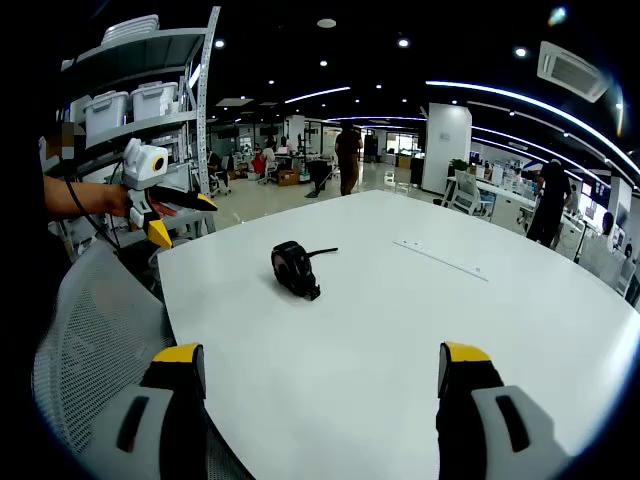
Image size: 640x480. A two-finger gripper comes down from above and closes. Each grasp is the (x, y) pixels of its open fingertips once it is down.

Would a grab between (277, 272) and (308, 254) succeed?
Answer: Yes

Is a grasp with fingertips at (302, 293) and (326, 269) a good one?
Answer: No

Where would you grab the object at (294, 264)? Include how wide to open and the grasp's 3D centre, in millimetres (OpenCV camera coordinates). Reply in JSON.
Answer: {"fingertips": [[269, 256], [313, 265]], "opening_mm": 90, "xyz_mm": [-61, 27, 381]}

